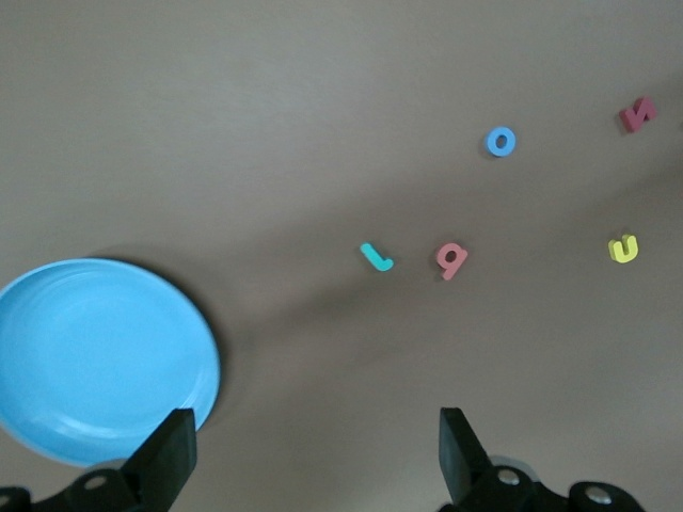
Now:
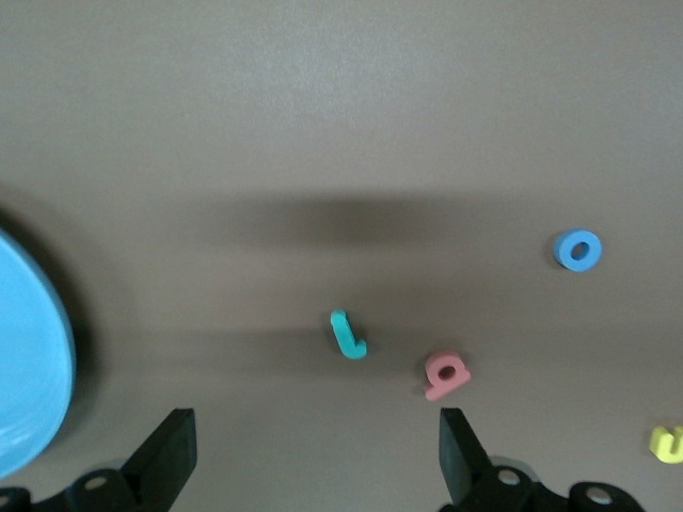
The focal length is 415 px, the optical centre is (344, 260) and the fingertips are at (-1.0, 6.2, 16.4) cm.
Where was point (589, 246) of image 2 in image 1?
[506, 136]
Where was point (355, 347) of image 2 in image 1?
[384, 261]
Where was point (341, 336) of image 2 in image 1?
[373, 259]
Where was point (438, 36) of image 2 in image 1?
[356, 46]
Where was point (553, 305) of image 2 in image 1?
[501, 185]
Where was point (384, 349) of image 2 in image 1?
[404, 256]
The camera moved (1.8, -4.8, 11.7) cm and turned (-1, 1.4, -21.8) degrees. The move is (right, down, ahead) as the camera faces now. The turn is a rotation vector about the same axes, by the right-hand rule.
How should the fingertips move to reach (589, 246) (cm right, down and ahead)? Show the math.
Same point in image 1: (506, 136)
Lens distortion: small
Corrected for the turn = (506, 136) rotated by (1, -1.4, 21.8) degrees = (531, 196)
Disparity in x = 531 - 589 = -58 px
Pixels from centre = 531 - 344 = 187 px
Depth = (focal length * move right - pixels from centre * move ahead) / disparity = (415 * 1.8 - 187 * 11.7) / (-58) = (747 - 2187.9) / (-58) = -1440.9 / (-58) = 24.8 cm
Right of the camera ≈ 14.8 cm
Down from the camera ≈ -0.8 cm
From the fingertips = (right, down, depth) - fingertips = (14.8, -0.8, 24.8) - (-1.0, 6.2, 16.4) = (15.8, -7.0, 8.4) cm
Would the fingertips close on that exact spot? no
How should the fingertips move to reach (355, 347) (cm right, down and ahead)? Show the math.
Same point in image 1: (384, 261)
Lens distortion: small
Corrected for the turn = (384, 261) rotated by (1, -1.4, 21.8) degrees = (372, 267)
Disparity in y = 267 - 347 = -80 px
Pixels from centre = 267 - 260 = 7 px
Depth = (focal length * move down - pixels from centre * move ahead) / disparity = (415 * (-4.8) - 7 * 11.7) / (-80) = (-1992 - 81.9) / (-80) = -2073.9 / (-80) = 25.9 cm
Right of the camera = (x - centre x) * depth / focal length = (355 - 344) * 25.9 / 415 = 0.7 cm
Down from the camera = (y - centre y) * depth / focal length = (347 - 260) * 25.9 / 415 = 5.4 cm
From the fingertips = (right, down, depth) - fingertips = (0.7, 5.4, 25.9) - (-1.0, 6.2, 16.4) = (1.7, -0.8, 9.5) cm
Would the fingertips close on that exact spot? no
